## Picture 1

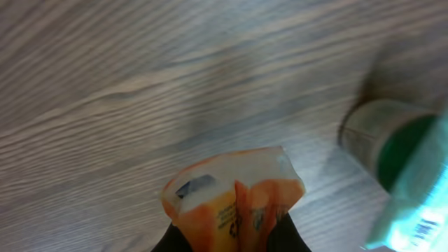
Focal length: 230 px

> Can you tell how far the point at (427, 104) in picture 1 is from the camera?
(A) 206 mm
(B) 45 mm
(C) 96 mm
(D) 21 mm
A
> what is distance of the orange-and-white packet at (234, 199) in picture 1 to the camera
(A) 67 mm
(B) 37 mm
A
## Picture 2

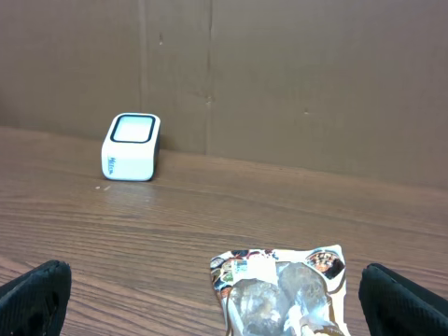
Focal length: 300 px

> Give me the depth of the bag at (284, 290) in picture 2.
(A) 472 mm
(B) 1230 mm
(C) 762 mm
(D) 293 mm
D
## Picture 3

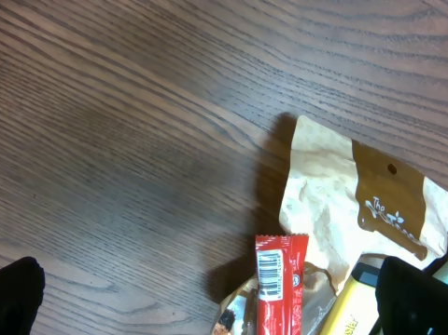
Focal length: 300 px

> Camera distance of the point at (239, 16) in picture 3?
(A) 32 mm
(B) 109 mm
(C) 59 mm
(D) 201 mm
D
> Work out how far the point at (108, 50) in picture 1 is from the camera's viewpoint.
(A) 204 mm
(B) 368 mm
A
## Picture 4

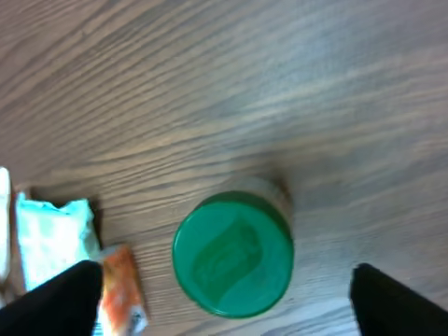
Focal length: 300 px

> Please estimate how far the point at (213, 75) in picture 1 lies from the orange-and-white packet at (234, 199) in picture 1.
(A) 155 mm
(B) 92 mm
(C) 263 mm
A
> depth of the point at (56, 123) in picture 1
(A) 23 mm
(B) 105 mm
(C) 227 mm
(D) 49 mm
C
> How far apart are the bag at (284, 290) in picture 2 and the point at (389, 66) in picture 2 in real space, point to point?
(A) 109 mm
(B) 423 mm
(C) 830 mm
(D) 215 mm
B
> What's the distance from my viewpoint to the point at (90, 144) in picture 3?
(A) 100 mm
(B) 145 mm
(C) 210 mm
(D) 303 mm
C
